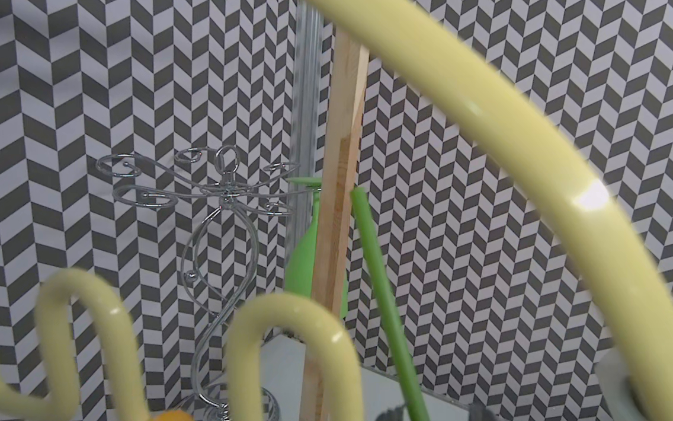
Question: Where along the depth axis is point x=462, y=286, counting from the camera? Tell me briefly.
Answer: The depth is 0.648 metres.

Question: Tell me the distance from the camera to point x=63, y=178. Tell me briefly.
Answer: 0.453 metres from the camera.

Question: Point x=665, y=127 is it farther from camera than point x=259, y=121?
Answer: No.

Question: Which would the camera see as farther away: point x=320, y=262 or point x=587, y=379? Tell me briefly.
Answer: Point x=587, y=379 is further.

